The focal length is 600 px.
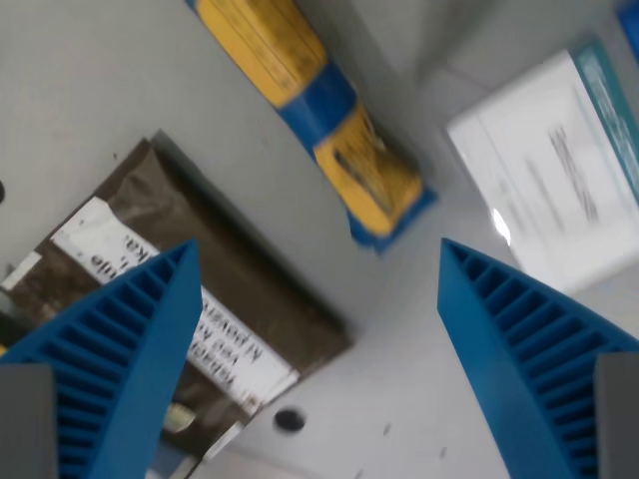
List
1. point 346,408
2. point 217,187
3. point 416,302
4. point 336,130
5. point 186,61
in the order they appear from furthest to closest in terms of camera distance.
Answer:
point 346,408
point 416,302
point 217,187
point 186,61
point 336,130

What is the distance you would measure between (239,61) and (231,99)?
0.034 m

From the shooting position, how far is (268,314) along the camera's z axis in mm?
311

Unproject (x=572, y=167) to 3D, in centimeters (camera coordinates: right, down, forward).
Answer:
(11.6, -3.7, 28.2)

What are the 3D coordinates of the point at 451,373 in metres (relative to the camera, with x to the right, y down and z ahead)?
(0.070, 0.069, 0.329)

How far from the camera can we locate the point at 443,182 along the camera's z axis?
0.287 meters

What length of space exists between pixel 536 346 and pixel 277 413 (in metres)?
0.254

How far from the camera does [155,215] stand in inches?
11.38

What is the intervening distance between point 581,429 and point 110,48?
0.247m

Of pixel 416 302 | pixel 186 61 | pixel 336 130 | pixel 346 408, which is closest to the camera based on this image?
pixel 336 130

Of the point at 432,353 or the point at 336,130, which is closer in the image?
the point at 336,130

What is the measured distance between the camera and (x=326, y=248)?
0.302m

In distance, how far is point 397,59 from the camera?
0.871ft

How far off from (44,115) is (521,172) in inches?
8.75

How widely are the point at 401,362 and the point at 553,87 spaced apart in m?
0.157

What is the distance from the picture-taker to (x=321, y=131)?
24.6cm

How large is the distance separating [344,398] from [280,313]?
0.219ft

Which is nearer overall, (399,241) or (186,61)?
(186,61)

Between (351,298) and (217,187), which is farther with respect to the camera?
(351,298)

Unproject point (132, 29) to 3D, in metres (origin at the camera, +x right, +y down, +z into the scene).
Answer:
(-0.082, -0.094, 0.264)

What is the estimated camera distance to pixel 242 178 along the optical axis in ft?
0.948

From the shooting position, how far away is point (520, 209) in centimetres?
29.1

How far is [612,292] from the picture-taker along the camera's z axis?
306mm
